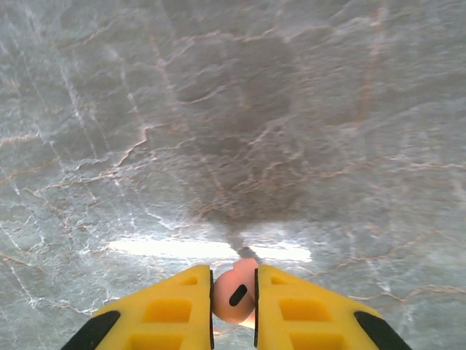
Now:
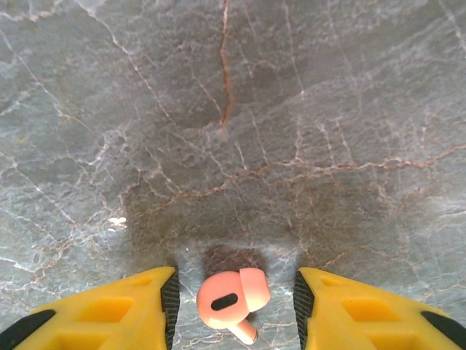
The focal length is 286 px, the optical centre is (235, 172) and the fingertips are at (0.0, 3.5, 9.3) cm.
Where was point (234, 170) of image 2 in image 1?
[355, 159]
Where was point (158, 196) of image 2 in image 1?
[293, 174]
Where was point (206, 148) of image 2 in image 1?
[338, 140]
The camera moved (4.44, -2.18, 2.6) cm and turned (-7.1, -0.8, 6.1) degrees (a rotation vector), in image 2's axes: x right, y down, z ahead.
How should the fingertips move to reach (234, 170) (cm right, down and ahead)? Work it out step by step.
Match in image 1: (355, 159)
Lens distortion: small
With the camera's turn undone = (355, 159) rotated by (7.1, 0.8, -6.1) degrees = (358, 110)
Shift in x = 358 - 234 = 124 px
Pixels from centre = 358 - 235 = 123 px
Depth = (focal length · move right - pixels from centre · move ahead) / shift = (286 · 4.44 - 123 · 2.6) / 124 = (1269.84 - 319.8) / 124 = 950.04 / 124 = 7.7 cm
Right of the camera = (x - centre x) · depth / focal length = (234 - 235) · 7.7 / 286 = 0.0 cm
Down from the camera = (y - centre y) · depth / focal length = (170 - 172) · 7.7 / 286 = -0.1 cm
Offset = (right, down, depth) - fingertips = (0.0, -0.1, 7.7) - (0.0, 3.5, 9.3) = (0.0, -3.6, -1.6) cm
Is that point where the fingertips would close? no
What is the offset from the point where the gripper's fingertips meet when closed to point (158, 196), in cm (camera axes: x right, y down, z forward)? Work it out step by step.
Match in image 1: (293, 174)
Lens distortion: small
With the camera's turn undone = (293, 174) rotated by (7.1, 0.8, -6.1) degrees = (296, 132)
Shift in x = 296 - 158 = 138 px
Pixels from centre = 296 - 235 = 61 px
Depth = (focal length · move right - pixels from centre · move ahead) / shift = (286 · 4.44 - 61 · 2.6) / 138 = (1269.84 - 158.6) / 138 = 1111.24 / 138 = 8.1 cm
Right of the camera = (x - centre x) · depth / focal length = (158 - 235) · 8.1 / 286 = -2.2 cm
Down from the camera = (y - centre y) · depth / focal length = (196 - 172) · 8.1 / 286 = 0.7 cm
Offset = (right, down, depth) - fingertips = (-2.2, 0.7, 8.1) - (0.0, 3.5, 9.3) = (-2.2, -2.8, -1.2) cm
Is that point where the fingertips would close? no
